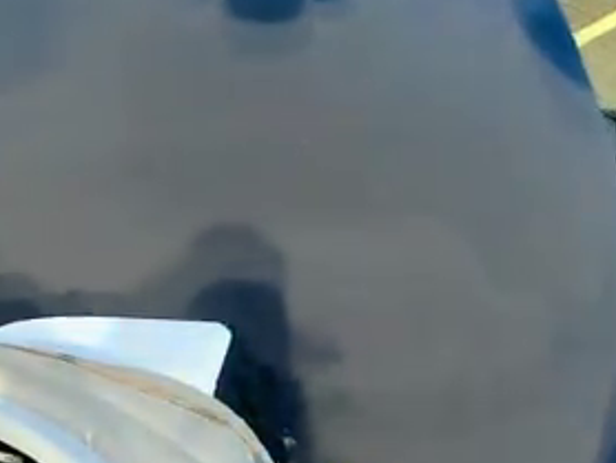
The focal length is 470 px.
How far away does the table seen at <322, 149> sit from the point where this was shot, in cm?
It's 34.1cm away.
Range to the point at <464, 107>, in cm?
The camera is 36.8cm from the point at <464, 107>.
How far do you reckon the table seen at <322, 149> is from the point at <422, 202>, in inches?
approx 3.3in
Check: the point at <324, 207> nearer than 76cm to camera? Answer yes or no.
Yes
